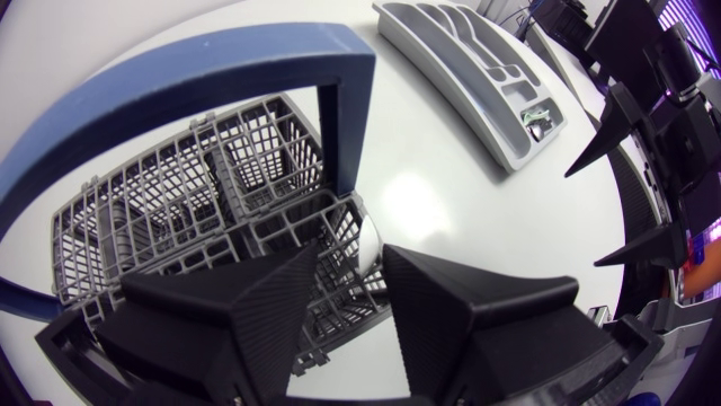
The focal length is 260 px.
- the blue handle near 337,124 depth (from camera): 7.5 centimetres.
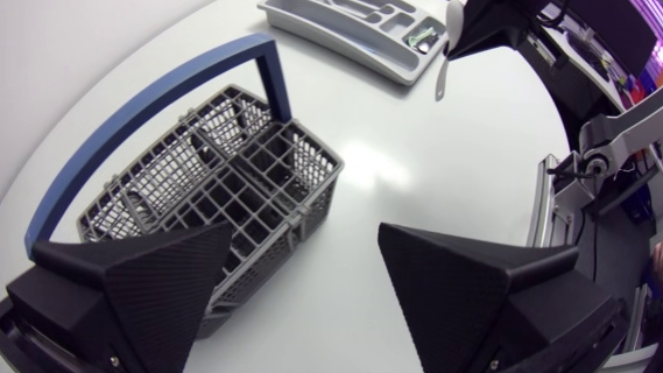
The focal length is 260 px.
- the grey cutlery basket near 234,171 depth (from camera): 19.8 centimetres.
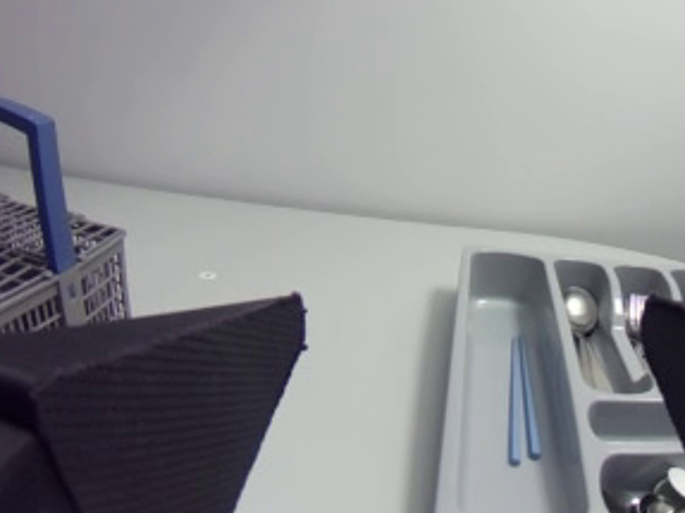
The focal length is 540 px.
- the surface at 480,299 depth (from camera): 56.0 centimetres.
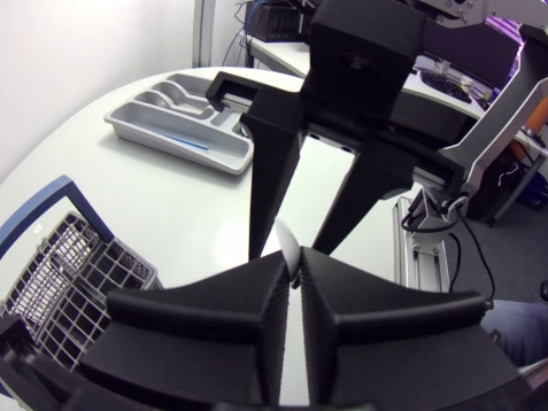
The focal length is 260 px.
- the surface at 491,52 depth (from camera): 100.9 centimetres.
